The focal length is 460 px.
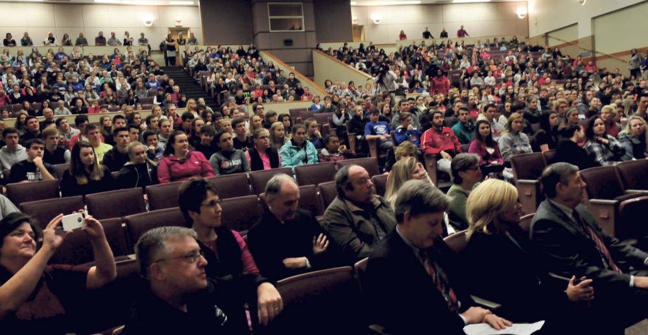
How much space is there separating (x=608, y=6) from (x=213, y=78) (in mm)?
11189

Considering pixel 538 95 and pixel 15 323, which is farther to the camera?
pixel 538 95

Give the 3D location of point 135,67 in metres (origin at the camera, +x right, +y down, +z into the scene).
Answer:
(-4.45, -2.35, 10.81)

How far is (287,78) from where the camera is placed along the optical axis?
11023 mm

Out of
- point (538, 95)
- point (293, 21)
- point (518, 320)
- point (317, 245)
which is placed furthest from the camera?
point (293, 21)

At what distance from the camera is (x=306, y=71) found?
1362 cm

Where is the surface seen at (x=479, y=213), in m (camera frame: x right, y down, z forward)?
(0.63, 0.18, 1.85)

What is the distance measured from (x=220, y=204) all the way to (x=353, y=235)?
3.13 ft

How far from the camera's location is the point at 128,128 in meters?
4.49

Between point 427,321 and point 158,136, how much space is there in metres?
3.93

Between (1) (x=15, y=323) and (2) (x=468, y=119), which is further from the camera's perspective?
(2) (x=468, y=119)

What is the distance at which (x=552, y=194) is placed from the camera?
6.79 ft

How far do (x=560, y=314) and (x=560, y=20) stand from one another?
15763 mm

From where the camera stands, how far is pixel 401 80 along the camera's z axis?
1034 cm

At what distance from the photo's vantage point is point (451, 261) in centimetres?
173

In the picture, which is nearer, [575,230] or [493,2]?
[575,230]

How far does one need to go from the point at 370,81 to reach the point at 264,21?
15.4 ft

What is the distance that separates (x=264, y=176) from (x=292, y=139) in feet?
2.94

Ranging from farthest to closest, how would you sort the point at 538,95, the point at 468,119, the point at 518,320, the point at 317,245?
the point at 538,95 > the point at 468,119 > the point at 317,245 > the point at 518,320

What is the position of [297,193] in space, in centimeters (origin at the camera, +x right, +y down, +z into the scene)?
(-12, 12, 208)

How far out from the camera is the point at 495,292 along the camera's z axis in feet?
5.80

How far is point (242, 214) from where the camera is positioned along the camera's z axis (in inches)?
107

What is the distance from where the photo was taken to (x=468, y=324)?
1544 mm
